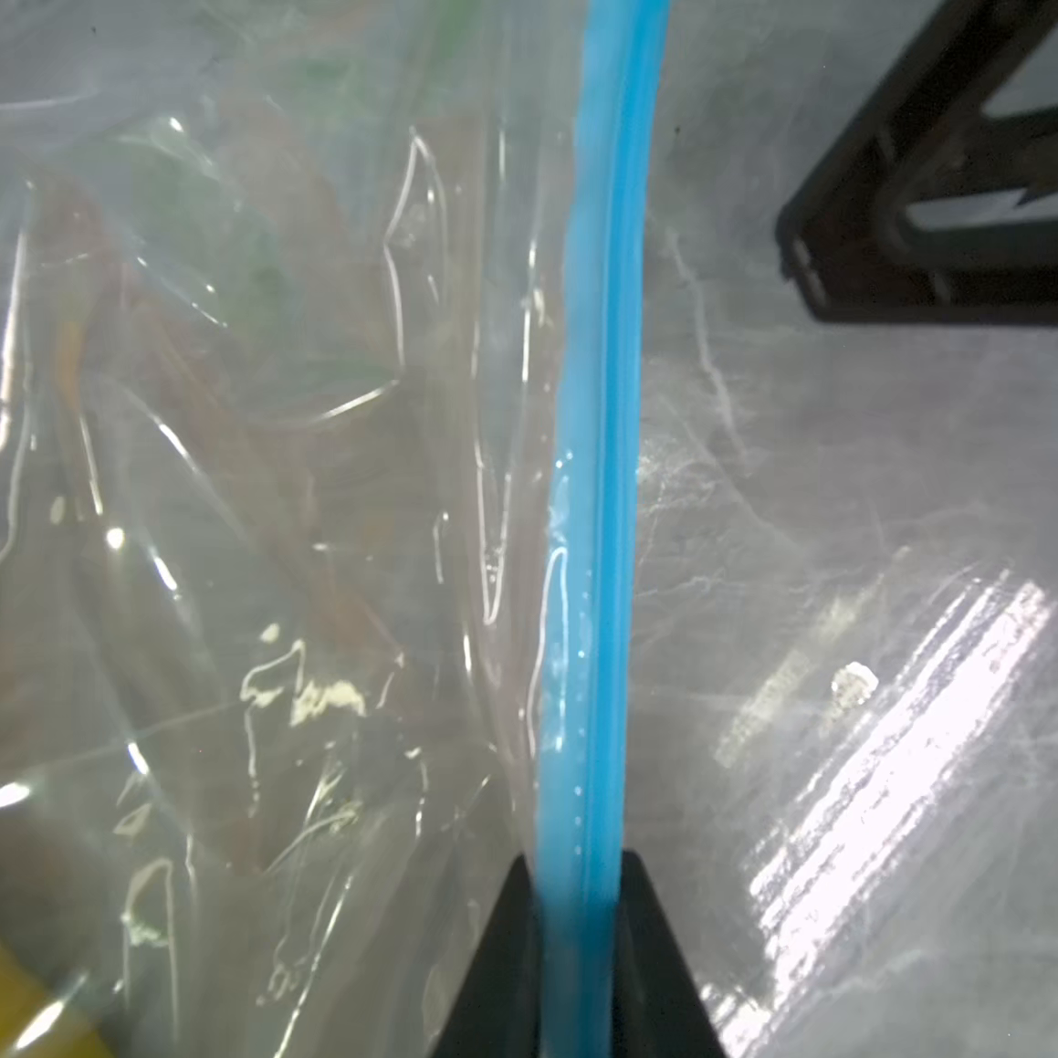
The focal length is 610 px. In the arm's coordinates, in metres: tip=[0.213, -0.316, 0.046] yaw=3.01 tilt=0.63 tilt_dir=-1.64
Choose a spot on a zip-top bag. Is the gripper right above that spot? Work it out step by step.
Zip-top bag: pixel (255, 455)
Where the gripper would land: (582, 883)
Gap right in the picture: about -0.074 m
Gap up in the picture: about 0.074 m
Picture right, in the arm's axes = (cos(yaw), sin(yaw)) = (cos(3.01), sin(3.01)) = (-0.991, 0.131)
Picture up, in the arm's axes = (-sin(yaw), cos(yaw)) = (-0.131, -0.991)
Move = gap right * picture right + gap up * picture up = -0.074 * (-0.991, 0.131) + 0.074 * (-0.131, -0.991) = (0.064, -0.083) m
Goal = tip + move = (0.213, -0.316) + (0.064, -0.083) = (0.277, -0.399) m
Distance to move = sqrt(0.064^2 + (-0.083)^2) = 0.105 m
Lined up (within 0.02 m)? 0.105 >= 0.02, so no
